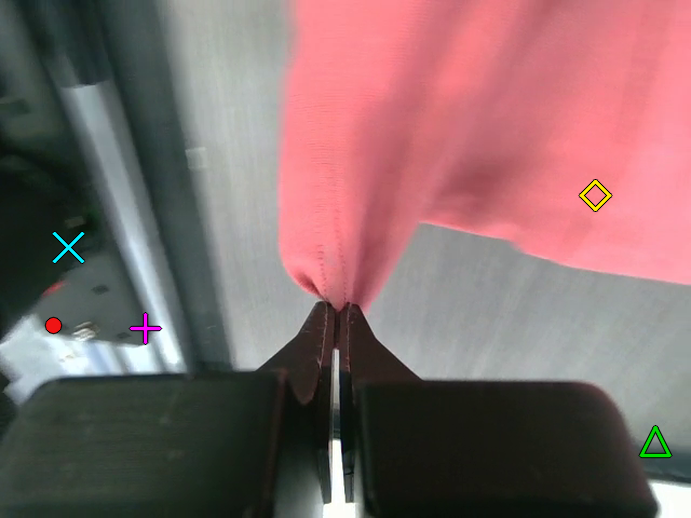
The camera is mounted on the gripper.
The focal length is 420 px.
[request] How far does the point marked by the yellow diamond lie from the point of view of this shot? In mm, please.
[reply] 174
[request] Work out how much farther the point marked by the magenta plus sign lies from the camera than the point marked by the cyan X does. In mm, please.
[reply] 62
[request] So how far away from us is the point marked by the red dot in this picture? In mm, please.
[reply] 259
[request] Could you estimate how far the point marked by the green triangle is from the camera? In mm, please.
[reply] 288
